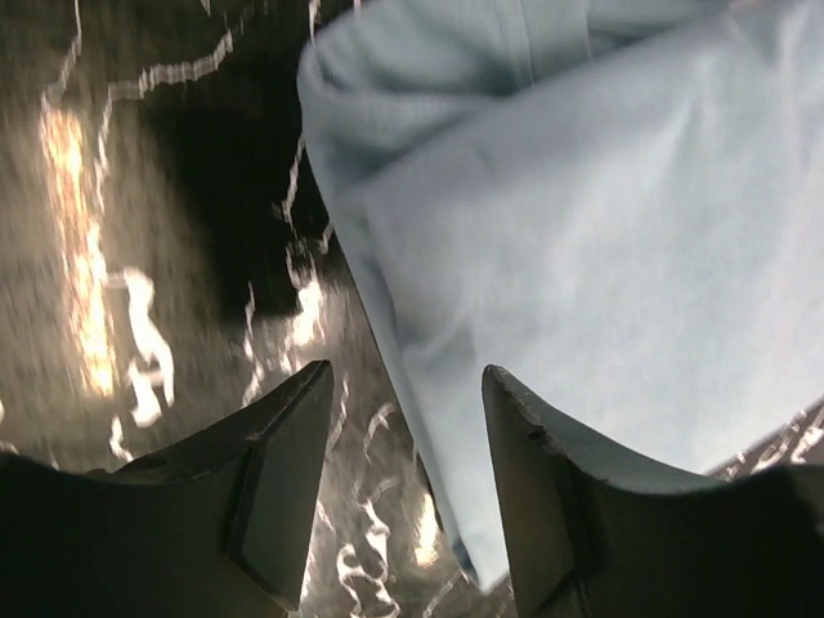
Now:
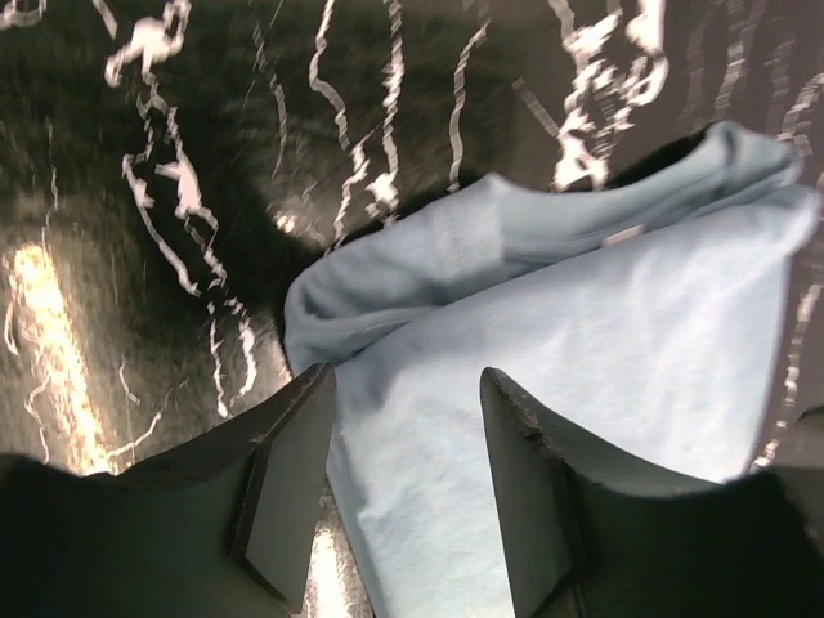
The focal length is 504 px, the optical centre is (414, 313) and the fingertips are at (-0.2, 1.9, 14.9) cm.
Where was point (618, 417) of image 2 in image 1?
[749, 260]
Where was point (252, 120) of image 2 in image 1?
out of view
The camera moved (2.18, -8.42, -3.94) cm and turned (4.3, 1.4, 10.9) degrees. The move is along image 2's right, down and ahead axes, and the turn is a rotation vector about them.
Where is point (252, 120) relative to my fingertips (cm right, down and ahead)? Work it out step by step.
In image 1: out of view, so can't triangulate
Depth by eye ≈ 15.4 cm
Right of the camera = (x - centre x) × depth / focal length = (252 - 414) × 15.4 / 504 = -5.0 cm
Down from the camera = (y - centre y) × depth / focal length = (120 - 313) × 15.4 / 504 = -5.9 cm
From the fingertips = (right, down, depth) - fingertips = (-5.0, -5.9, 15.4) - (-0.2, 1.9, 14.9) = (-4.8, -7.8, 0.5) cm
Between the fingers? no
